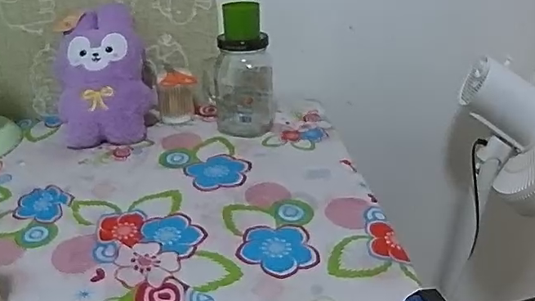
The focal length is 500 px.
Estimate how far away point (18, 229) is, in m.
0.544
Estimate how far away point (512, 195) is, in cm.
70.5
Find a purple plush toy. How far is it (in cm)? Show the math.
Location: (107, 98)
Opposite edges: (58, 80), (142, 71)
Size in pixels = sqrt((142 - 58)^2 + (80 - 71)^2) = 84 px
True size: about 12.7 cm
Distance from the camera = focal length * true size / size in pixels = 500 * 12.7 / 84 = 75.6 cm
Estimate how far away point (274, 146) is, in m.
0.689
